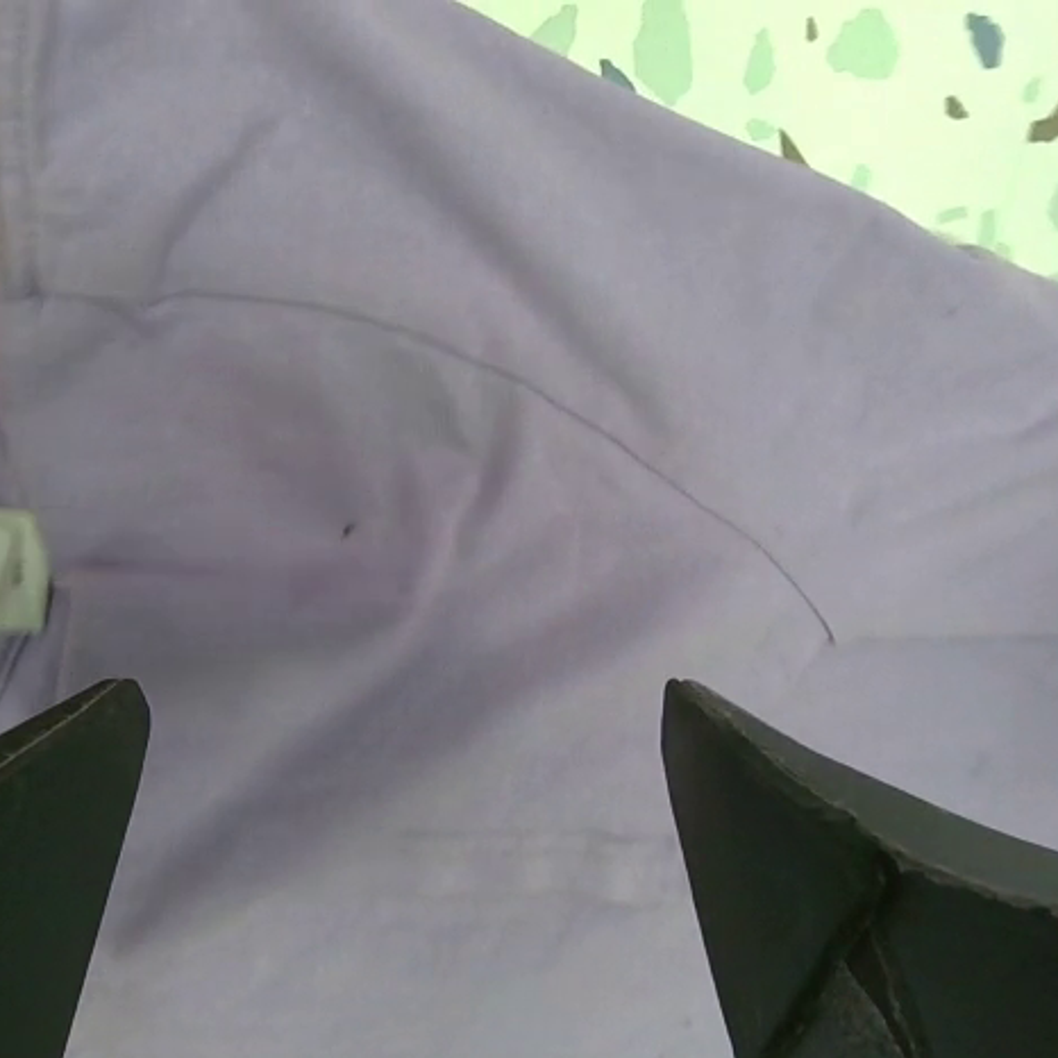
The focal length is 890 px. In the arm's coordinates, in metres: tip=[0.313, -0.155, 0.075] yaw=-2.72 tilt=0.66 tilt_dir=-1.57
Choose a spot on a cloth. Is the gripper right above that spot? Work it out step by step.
Cloth: pixel (441, 402)
Going straight down, the gripper lands at: (324, 591)
Gap right in the image: about 0.028 m
Gap up in the image: about 0.043 m
Image right, in the arm's axes = (cos(yaw), sin(yaw)) = (cos(-2.72), sin(-2.72)) = (-0.912, -0.409)
Image up, in the arm's axes = (-sin(yaw), cos(yaw)) = (0.409, -0.912)
Move = gap right * image right + gap up * image up = 0.028 * (-0.912, -0.409) + 0.043 * (0.409, -0.912) = (-0.008, -0.051) m
Goal = tip + move = (0.313, -0.155) + (-0.008, -0.051) = (0.305, -0.206) m
Length of the move = sqrt((-0.008)^2 + (-0.051)^2) = 0.052 m
Lined up (within 0.02 m)? 0.052 >= 0.02, so no
